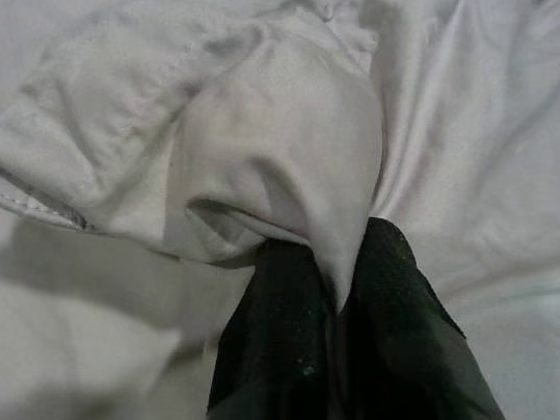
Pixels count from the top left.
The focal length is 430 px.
What is the direct line distance between the surface at (115, 16) and the surface at (134, 221)? approximately 5.2 cm
is the surface at (471, 163) more distant from the lens than the surface at (115, 16)
Reply YES or NO. YES
What depth does the camera see the surface at (134, 221) at? approximately 9.7 cm
Along the viewing direction, how far away is the surface at (168, 96)? approximately 9.6 cm
Work out which of the surface at (223, 172) and the surface at (432, 261) is closer to the camera. the surface at (223, 172)
Report the depth value at the surface at (205, 213). approximately 8.7 cm
